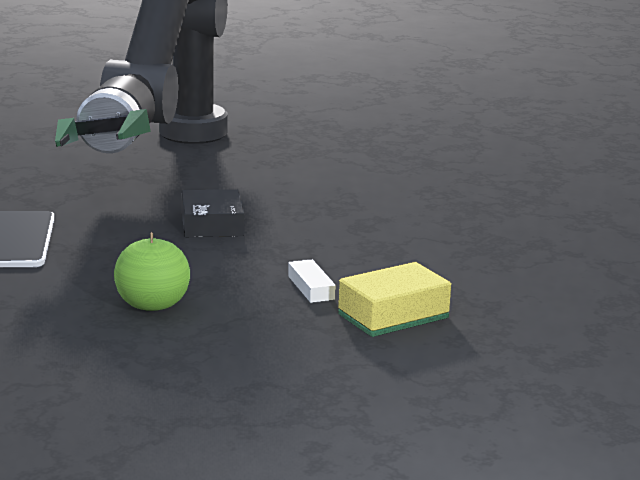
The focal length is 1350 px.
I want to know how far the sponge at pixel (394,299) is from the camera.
roughly 134 centimeters

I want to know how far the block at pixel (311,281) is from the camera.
roughly 143 centimeters

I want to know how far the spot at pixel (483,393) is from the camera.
roughly 124 centimeters

